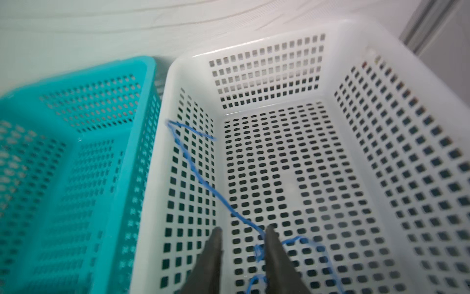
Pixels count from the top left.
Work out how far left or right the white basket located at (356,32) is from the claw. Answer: 14.6 centimeters right
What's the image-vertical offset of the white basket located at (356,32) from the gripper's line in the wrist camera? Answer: 10.9 centimeters up
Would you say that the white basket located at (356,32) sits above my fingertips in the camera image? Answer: yes
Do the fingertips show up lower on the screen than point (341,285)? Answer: no
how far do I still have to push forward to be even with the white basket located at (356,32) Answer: 18.1 centimeters
